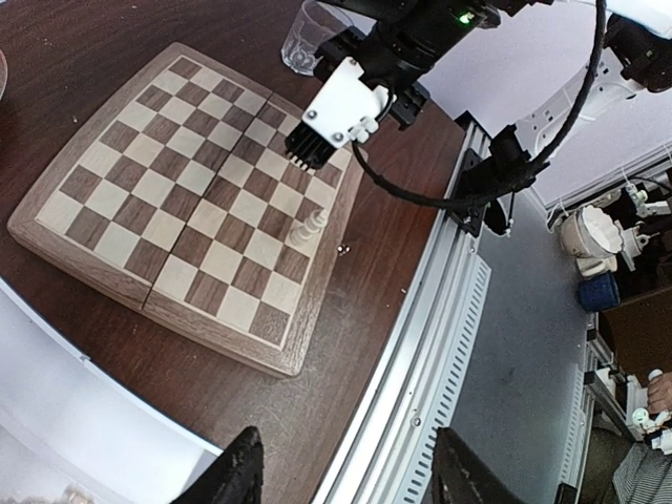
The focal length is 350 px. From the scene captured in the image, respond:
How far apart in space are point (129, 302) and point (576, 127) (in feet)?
1.716

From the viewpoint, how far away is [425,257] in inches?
18.16

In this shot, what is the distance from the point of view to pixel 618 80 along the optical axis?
0.911ft

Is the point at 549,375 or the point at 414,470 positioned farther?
the point at 549,375

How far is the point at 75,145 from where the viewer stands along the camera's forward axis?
244 mm

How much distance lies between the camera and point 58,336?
18.6cm

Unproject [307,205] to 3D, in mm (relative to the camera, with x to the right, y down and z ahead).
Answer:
(-40, -58, 358)

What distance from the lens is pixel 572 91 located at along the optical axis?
0.341 meters

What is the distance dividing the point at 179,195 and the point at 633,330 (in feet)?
9.852

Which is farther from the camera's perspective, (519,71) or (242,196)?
(519,71)

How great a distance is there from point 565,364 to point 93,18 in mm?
962

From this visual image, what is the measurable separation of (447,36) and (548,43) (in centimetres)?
49.5

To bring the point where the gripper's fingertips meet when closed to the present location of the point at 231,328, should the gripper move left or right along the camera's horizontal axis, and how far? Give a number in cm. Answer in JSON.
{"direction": "left", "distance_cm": 9.4}

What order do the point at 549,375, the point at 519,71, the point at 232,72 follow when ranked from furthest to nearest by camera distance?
1. the point at 519,71
2. the point at 549,375
3. the point at 232,72

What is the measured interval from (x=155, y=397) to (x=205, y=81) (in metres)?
0.326

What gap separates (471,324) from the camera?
0.465 metres

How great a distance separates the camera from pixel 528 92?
598 millimetres

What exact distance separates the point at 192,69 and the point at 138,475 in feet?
1.330

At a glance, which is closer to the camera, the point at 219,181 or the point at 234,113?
the point at 219,181

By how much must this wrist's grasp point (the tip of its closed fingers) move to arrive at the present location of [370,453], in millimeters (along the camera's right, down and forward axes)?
(24, 141, 232)

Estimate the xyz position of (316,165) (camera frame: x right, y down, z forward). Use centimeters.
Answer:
(-2.1, -7.0, 24.9)

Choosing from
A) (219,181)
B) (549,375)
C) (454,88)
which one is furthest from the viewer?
(454,88)

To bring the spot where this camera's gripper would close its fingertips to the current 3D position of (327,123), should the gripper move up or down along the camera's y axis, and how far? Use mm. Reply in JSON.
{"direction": "up", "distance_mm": 152}

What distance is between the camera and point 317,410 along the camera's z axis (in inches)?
12.41

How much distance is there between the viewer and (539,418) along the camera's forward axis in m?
0.486

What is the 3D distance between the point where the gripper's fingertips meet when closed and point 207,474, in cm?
4.3

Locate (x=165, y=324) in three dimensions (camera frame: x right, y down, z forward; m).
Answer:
(-0.146, 0.051, 0.258)
